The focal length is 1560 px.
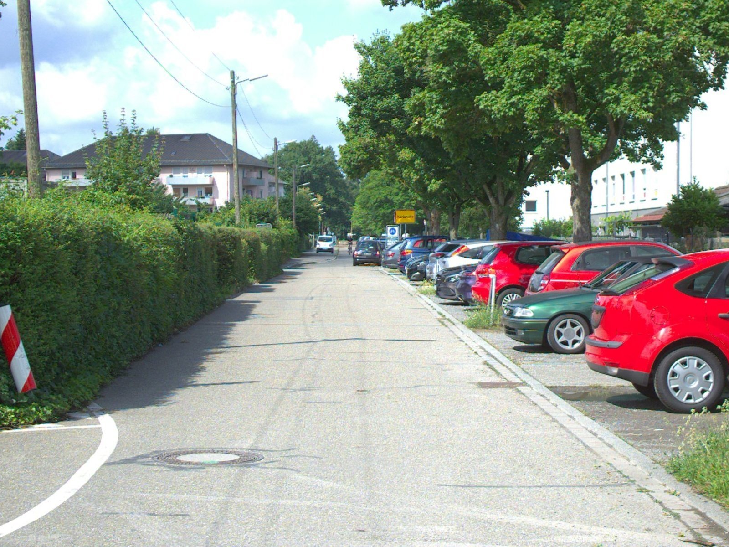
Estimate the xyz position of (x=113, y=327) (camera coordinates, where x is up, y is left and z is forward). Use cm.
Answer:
(-58, 274, 1706)

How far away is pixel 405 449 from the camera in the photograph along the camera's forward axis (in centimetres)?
1157

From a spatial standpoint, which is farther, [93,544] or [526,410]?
[526,410]

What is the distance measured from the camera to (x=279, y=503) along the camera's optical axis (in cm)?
917

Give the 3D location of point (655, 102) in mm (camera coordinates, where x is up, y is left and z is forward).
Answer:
(2509, -4299, 23065)

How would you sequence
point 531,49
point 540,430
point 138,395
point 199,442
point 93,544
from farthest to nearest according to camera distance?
1. point 531,49
2. point 138,395
3. point 540,430
4. point 199,442
5. point 93,544

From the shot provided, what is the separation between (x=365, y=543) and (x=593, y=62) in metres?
17.2

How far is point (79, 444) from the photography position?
11714 mm

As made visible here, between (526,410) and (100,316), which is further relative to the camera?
(100,316)

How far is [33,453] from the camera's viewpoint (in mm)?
11157

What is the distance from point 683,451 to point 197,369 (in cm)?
798

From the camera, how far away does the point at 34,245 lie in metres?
13.4

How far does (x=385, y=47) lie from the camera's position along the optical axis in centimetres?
4369

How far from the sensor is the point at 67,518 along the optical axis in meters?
8.58

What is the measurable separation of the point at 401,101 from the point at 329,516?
31446 mm

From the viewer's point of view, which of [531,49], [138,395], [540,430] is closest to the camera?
[540,430]

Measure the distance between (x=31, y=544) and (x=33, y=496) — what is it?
1453 mm

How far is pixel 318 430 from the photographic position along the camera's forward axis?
1270 centimetres

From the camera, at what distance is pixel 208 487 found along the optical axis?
384 inches

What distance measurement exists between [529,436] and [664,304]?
7.90 feet

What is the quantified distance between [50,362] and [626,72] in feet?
43.9

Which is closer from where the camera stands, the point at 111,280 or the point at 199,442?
the point at 199,442

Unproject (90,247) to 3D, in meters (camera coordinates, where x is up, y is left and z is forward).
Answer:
(0.26, 2.73, 15.51)
